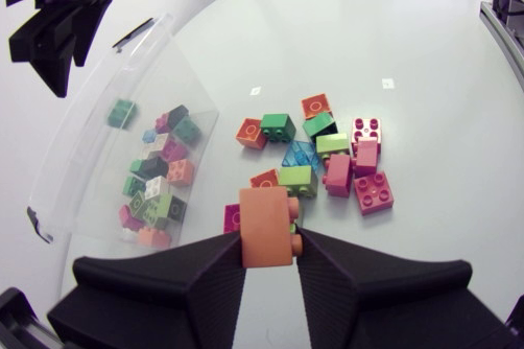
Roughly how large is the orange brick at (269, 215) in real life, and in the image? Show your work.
Actual size: about 3.1 cm
Edges: (268, 187), (272, 265)
Apparent size = sqrt((272 - 268)^2 + (265 - 187)^2) = 78 px
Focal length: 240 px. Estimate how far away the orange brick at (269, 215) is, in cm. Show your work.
Distance = focal length * actual size / apparent size = 240 * 3.1 / 78 = 9.5 cm
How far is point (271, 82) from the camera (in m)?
0.348
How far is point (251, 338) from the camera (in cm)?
19.7
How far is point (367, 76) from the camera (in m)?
0.282
